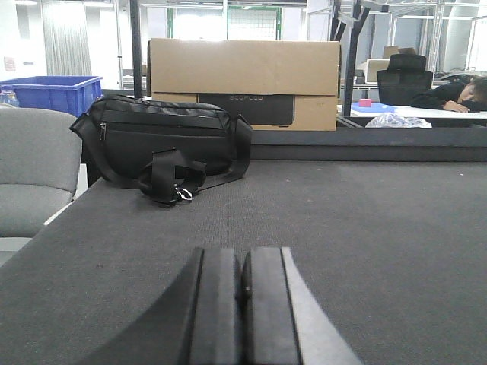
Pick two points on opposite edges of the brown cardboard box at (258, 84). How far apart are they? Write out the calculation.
Physical span ≈ 44.2 cm
Endpoints: (150, 82), (337, 86)
Span in the image = √((337 - 150)² + (86 - 82)²) = 187 px
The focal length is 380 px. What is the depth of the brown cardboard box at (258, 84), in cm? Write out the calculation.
Distance from the camera = focal length × physical span / span in the image = 380 × 44.2 / 187 = 89.8 cm
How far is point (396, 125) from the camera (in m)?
1.588
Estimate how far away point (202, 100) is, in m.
0.888
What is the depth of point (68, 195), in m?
1.082
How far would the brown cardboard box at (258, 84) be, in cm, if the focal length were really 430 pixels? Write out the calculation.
Distance from the camera = focal length × physical span / span in the image = 430 × 44.2 / 187 = 101.6 cm
